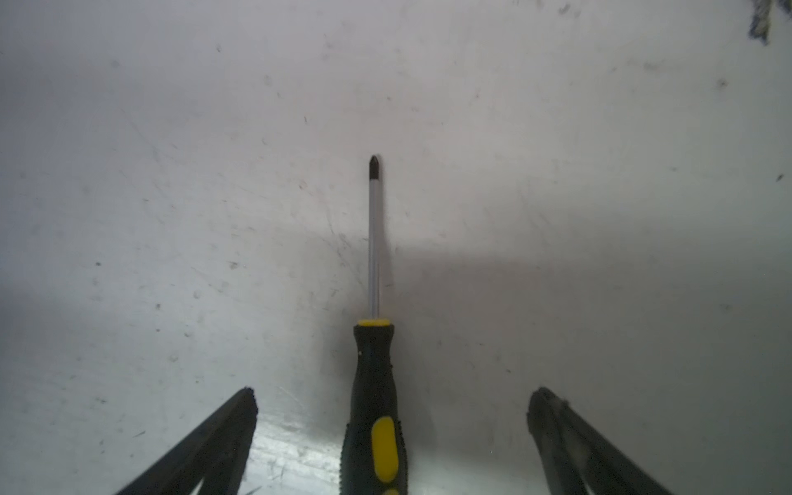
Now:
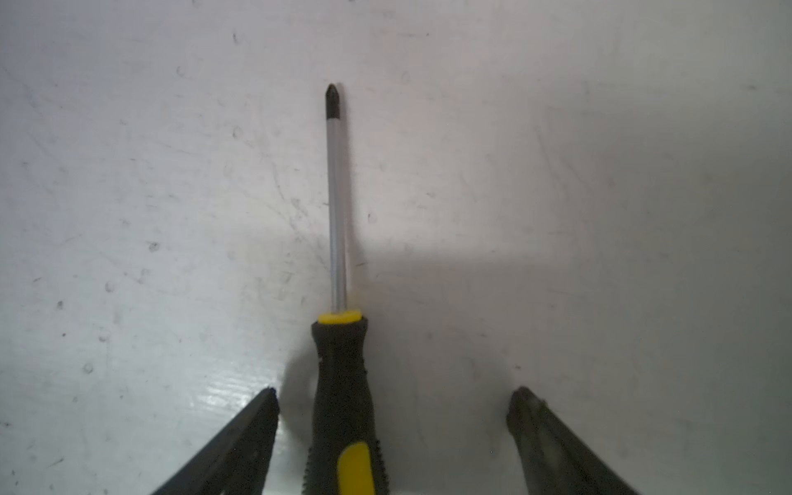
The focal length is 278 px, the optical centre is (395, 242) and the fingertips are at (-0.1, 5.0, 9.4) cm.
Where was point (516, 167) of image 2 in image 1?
[505, 218]
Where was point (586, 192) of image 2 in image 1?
[557, 239]
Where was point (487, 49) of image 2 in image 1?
[485, 136]
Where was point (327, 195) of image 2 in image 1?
[367, 233]
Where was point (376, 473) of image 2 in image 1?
[398, 445]
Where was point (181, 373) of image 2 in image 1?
[245, 365]
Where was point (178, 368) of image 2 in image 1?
[244, 360]
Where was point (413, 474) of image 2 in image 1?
[427, 451]
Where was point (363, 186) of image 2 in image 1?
[392, 227]
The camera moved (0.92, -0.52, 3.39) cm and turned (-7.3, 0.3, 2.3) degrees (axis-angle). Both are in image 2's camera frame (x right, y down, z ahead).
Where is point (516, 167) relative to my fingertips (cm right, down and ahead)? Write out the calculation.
Same point in image 1: (505, 218)
Lens distortion: small
Corrected for the turn = (505, 218) rotated by (7.3, -0.3, -2.3) degrees = (504, 177)
Disparity in x = 504 - 516 = -12 px
Pixels from centre = 504 - 395 = 109 px
Depth = (focal length * move right - pixels from centre * move ahead) / disparity = (278 * 0.92 - 109 * 3.39) / (-12) = (255.76 - 369.51) / (-12) = -113.75 / (-12) = 9.5 cm
Right of the camera ≈ 4.1 cm
Down from the camera ≈ -2.4 cm
Offset = (right, down, depth) - fingertips = (4.1, -2.4, 9.5) - (-0.1, 5.0, 9.4) = (4.2, -7.4, 0.1) cm
Is that point where the fingertips would close? no
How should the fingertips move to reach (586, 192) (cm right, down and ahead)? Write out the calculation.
Same point in image 1: (557, 239)
Lens distortion: small
Corrected for the turn = (557, 239) rotated by (7.3, -0.3, -2.3) degrees = (556, 197)
Disparity in x = 556 - 586 = -30 px
Pixels from centre = 556 - 395 = 161 px
Depth = (focal length * move right - pixels from centre * move ahead) / disparity = (278 * 0.92 - 161 * 3.39) / (-30) = (255.76 - 545.79) / (-30) = -290.03 / (-30) = 9.7 cm
Right of the camera ≈ 6.7 cm
Down from the camera ≈ -1.6 cm
Offset = (right, down, depth) - fingertips = (6.7, -1.6, 9.7) - (-0.1, 5.0, 9.4) = (6.8, -6.6, 0.3) cm
Is that point where the fingertips would close? no
